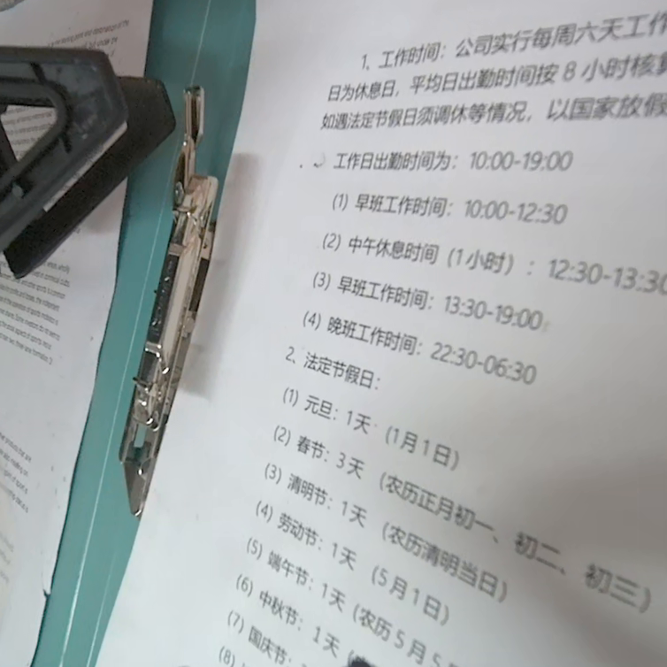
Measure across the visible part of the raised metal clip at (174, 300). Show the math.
Real size ≈ 10.5 cm
Edges: (136, 514), (198, 174)
Size in the image = √((198 - 136)² + (514 - 174)²) = 346 px
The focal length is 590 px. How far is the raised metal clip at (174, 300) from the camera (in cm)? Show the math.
Depth = focal length · real size / size in the image = 590 · 10.5 / 346 = 17.9 cm
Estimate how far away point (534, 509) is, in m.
0.113
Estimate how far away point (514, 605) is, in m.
0.113
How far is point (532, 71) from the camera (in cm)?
12.2
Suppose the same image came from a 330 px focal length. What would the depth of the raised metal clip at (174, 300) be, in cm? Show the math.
Depth = focal length · real size / size in the image = 330 · 10.5 / 346 = 10.0 cm
